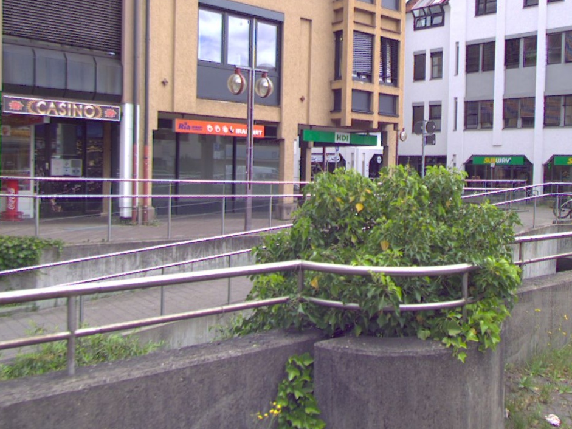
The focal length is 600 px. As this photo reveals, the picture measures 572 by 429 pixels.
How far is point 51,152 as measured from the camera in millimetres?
16926

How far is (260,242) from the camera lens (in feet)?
13.4

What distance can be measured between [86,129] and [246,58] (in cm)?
507

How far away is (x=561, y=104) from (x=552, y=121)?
991 millimetres

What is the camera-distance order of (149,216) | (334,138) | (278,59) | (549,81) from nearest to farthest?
(149,216), (278,59), (334,138), (549,81)

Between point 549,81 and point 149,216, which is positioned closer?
point 149,216

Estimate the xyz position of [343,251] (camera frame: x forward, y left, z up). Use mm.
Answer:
(4053, -388, -238)

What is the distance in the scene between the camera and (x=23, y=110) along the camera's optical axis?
1407cm

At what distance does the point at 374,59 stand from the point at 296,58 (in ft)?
9.43

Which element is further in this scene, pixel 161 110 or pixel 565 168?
pixel 565 168

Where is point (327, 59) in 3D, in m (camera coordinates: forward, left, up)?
(19.57, -1.39, 4.91)

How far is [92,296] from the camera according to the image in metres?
12.0

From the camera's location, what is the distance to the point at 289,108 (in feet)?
61.4

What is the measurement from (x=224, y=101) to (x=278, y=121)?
212cm

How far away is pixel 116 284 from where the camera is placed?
483 inches

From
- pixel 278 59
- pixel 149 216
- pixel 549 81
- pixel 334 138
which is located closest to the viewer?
pixel 149 216

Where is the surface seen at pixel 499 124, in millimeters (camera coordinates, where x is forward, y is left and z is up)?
(34259, -12445, 5039)

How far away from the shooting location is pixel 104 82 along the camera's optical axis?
15147mm

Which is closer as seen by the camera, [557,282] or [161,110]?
[161,110]

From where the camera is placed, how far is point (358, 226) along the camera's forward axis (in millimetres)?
3976

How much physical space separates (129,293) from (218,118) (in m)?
7.96

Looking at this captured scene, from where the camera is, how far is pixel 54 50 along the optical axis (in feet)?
47.6

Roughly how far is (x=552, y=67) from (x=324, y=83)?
62.3ft
